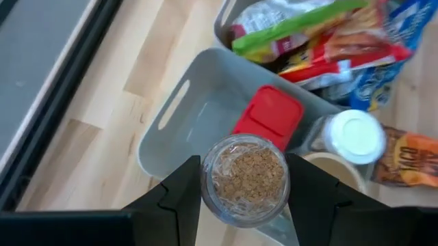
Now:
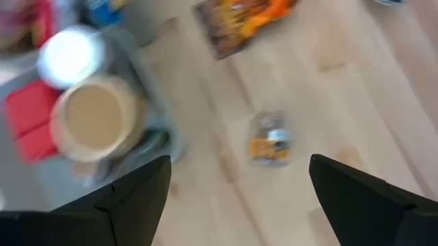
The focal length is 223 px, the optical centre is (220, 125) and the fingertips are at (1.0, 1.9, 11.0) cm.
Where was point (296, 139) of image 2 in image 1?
out of view
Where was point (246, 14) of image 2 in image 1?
[419, 166]
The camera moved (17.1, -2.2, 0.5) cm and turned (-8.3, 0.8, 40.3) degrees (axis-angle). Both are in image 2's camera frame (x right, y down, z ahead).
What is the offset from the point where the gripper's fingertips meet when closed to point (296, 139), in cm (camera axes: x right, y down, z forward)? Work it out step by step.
Same point in image 1: out of view, so can't triangulate
Depth by eye ≈ 25.8 cm
Right of the camera = (x - centre x) × depth / focal length = (296 - 220) × 25.8 / 223 = 8.8 cm
Down from the camera = (y - centre y) × depth / focal length = (139 - 125) × 25.8 / 223 = 1.6 cm
From the fingertips = (right, down, depth) - fingertips = (8.8, 1.6, 25.8) - (1.0, 1.9, 11.0) = (7.8, -0.3, 14.8) cm
Between the fingers? no
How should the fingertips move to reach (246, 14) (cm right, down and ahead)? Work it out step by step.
Same point in image 1: (419, 166)
Lens distortion: small
Without the rotation = (419, 166) rotated by (8.3, -0.8, -40.3) degrees = (387, -3)
Parallax in x = 387 - 246 = 141 px
Pixels from centre = 387 - 220 = 167 px
Depth = (focal length × move right - pixels from centre × move ahead) / parallax = (223 × 17.1 - 167 × 0.5) / 141 = (3813.3 - 83.5) / 141 = 3729.8 / 141 = 26.5 cm
Right of the camera ≈ 3.1 cm
Down from the camera ≈ -13.4 cm
From the fingertips = (right, down, depth) - fingertips = (3.1, -13.4, 26.5) - (1.0, 1.9, 11.0) = (2.1, -15.3, 15.5) cm
Between the fingers? no
